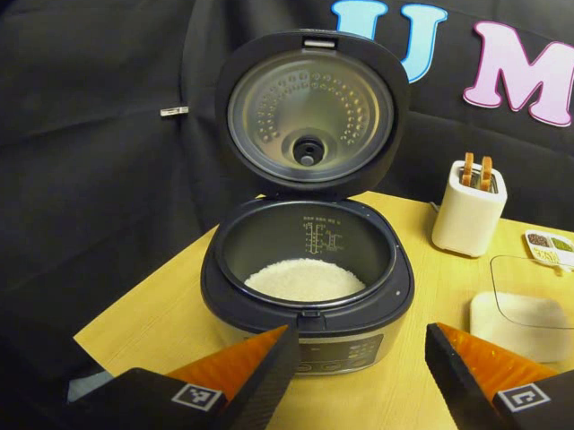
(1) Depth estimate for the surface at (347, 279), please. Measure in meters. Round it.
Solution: ~0.40 meters.
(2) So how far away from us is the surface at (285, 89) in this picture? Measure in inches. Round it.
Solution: ~12 inches.
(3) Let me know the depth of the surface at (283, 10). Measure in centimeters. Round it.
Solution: ~69 centimeters.
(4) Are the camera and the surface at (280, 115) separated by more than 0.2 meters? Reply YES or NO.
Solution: YES.
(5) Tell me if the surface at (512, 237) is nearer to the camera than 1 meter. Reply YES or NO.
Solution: YES.
